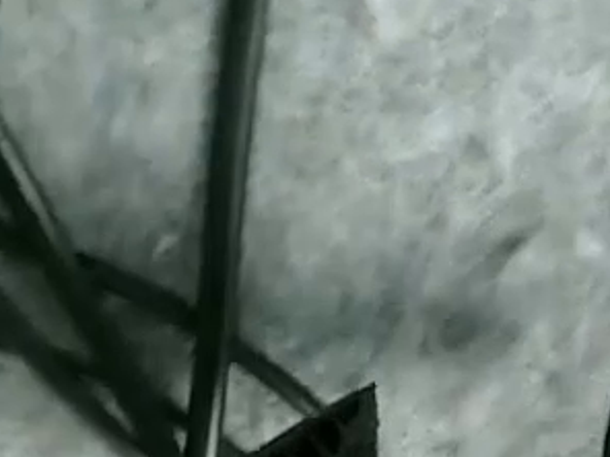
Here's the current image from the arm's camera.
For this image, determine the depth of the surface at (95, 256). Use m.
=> 0.141m
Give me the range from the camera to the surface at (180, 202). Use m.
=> 0.136m
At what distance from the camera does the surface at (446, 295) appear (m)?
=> 0.136m
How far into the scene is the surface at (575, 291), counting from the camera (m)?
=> 0.134m
